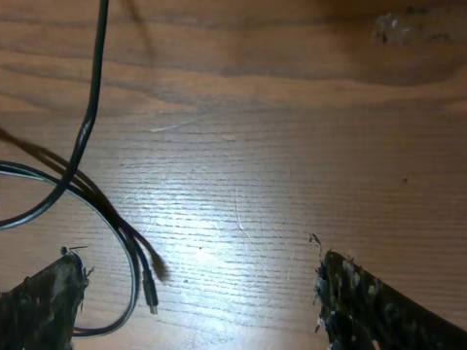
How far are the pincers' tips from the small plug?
Approximately 16.0 cm.
